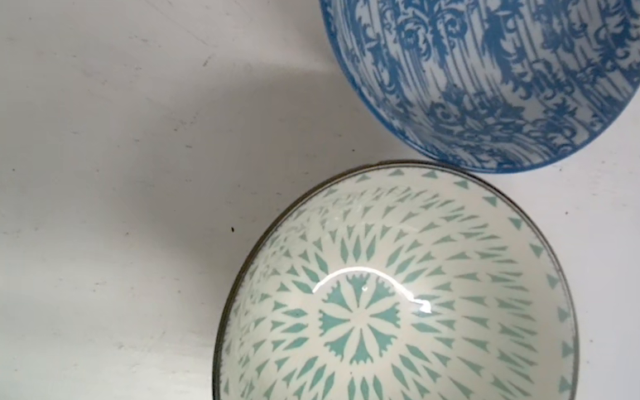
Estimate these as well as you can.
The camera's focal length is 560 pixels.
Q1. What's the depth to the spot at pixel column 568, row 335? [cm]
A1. 18.5 centimetres from the camera.

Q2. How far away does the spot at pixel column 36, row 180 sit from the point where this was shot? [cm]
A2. Approximately 20.0 centimetres.

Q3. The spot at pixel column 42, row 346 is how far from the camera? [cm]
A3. That's 20.4 centimetres.

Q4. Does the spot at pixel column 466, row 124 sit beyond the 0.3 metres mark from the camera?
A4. no

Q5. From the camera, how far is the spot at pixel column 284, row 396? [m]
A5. Depth: 0.210 metres.

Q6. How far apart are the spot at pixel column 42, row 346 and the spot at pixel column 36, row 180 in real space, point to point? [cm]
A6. My estimate is 5.8 centimetres.

